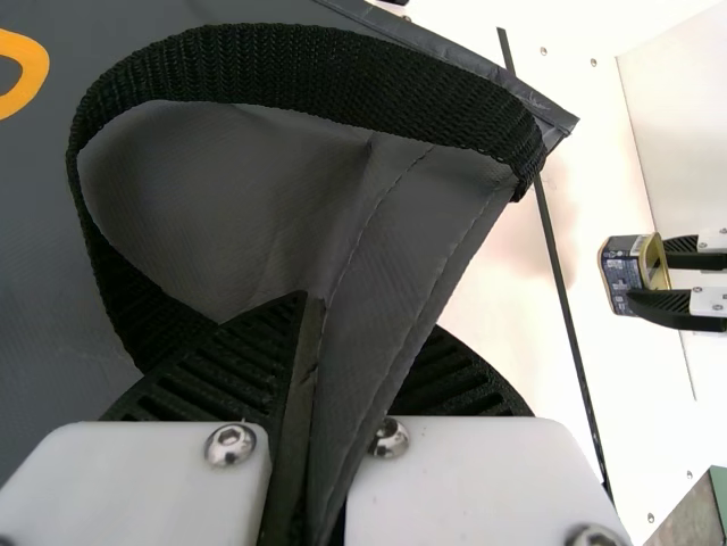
Input: How far is the spot at (583, 370) to the spot at (465, 302)? Give it in mm. A rough figure will do.
Output: Straight line: 218 millimeters.
Input: How far is the spot at (521, 375) to the spot at (617, 212)? Give it in mm. A rough figure will do.
Output: Straight line: 335 millimeters.
Input: How far is the spot at (624, 59) to the spot at (590, 410)? Give it in mm. A rough figure will do.
Output: Straight line: 581 millimeters.
Input: How much farther than the spot at (465, 302) is the spot at (624, 59) from the camera? Give it in mm. A rough figure will do.
Output: Around 275 millimeters deeper.
Input: Which one is less deep in the scene, the spot at (583, 370) or the spot at (617, 212)?
Output: That's the spot at (583, 370).
Input: Work out how far the spot at (658, 21) is from the camera's viewpoint. Give it in mm. A rough figure will do.
Output: It's 665 millimeters away.
